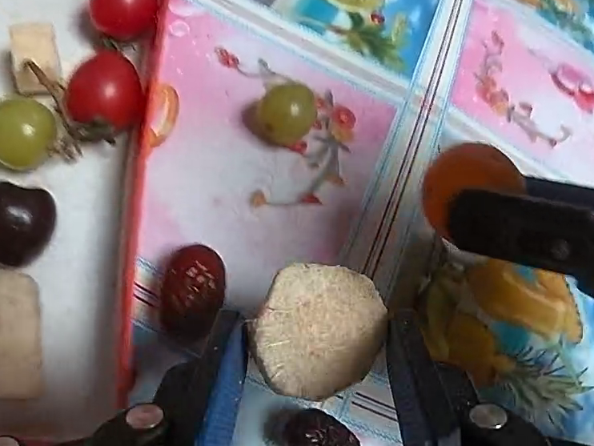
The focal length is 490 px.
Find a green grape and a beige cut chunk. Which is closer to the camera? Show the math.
Green grape: at (22, 128), depth ≈ 14.1 cm
Beige cut chunk: at (319, 327), depth ≈ 11.3 cm
Comparison: 11.3 < 14.1
Closer: beige cut chunk
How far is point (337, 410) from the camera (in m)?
0.158
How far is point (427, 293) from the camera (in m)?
0.189
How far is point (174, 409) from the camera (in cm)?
8.1
